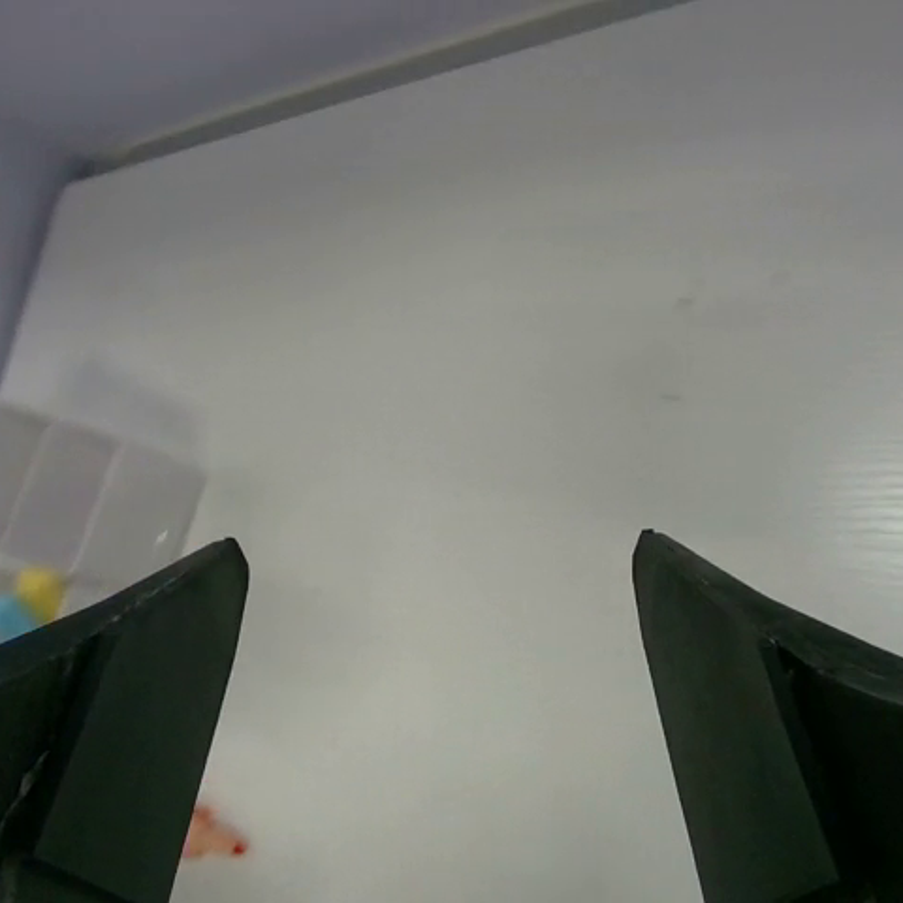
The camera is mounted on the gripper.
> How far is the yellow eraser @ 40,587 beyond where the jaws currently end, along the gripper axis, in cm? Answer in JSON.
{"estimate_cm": 14.1}
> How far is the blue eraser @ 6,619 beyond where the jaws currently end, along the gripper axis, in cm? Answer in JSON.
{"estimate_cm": 12.0}
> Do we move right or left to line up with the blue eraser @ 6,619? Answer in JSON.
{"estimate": "left"}
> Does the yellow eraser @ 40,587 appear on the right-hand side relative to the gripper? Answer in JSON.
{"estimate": false}
